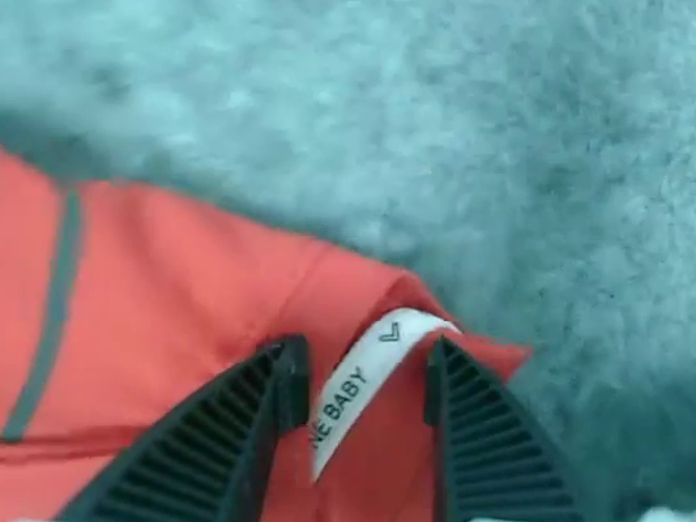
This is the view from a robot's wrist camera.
**How distant is the neck label at (x=359, y=383) from the point at (x=641, y=443) (cm)? Leave out the unit.**
8.4

**Determine whether the neck label at (x=359, y=383) is located at a distance greater than 7 cm from the camera. Write 1 for yes and 0 for no.**
1

**Compute the depth of the point at (x=153, y=304) in camera coordinates. Answer in cm. Leave out the unit.**
12.9

**Which one is more distant from the lens: the point at (x=589, y=201) or the point at (x=131, y=308)?**
point at (x=589, y=201)

